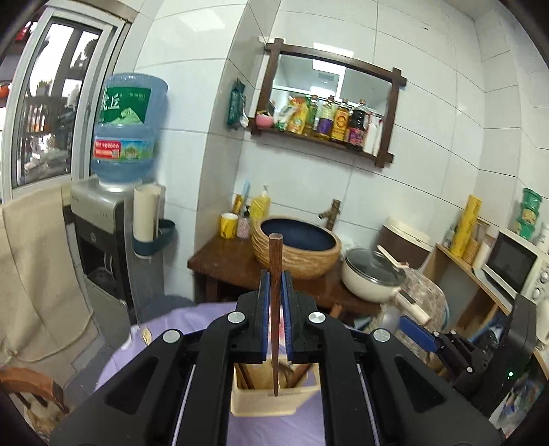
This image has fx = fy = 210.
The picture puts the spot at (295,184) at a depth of 1083mm.
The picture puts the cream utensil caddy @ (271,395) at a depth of 236mm.
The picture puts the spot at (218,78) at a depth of 607mm.
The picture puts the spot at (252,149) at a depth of 1065mm.
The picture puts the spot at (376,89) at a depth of 860mm.
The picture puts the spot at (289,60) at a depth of 885mm.
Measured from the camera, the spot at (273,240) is 116mm away.
